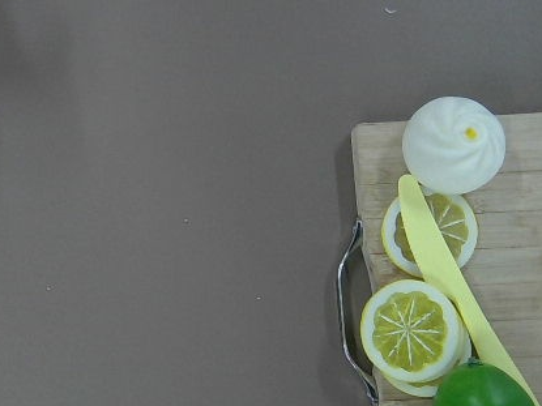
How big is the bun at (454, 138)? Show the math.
True size ≈ 5.8 cm
Edges: (454, 97), (454, 195)
Size in the image = 195 - 97 = 98 px
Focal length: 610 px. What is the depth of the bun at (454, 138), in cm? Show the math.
Depth = focal length × true size / size in the image = 610 × 5.8 / 98 = 36.1 cm
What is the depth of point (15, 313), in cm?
40.0
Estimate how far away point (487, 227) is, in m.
0.382
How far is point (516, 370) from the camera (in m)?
0.359
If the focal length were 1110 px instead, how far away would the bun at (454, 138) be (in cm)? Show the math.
Depth = focal length × true size / size in the image = 1110 × 5.8 / 98 = 65.7 cm
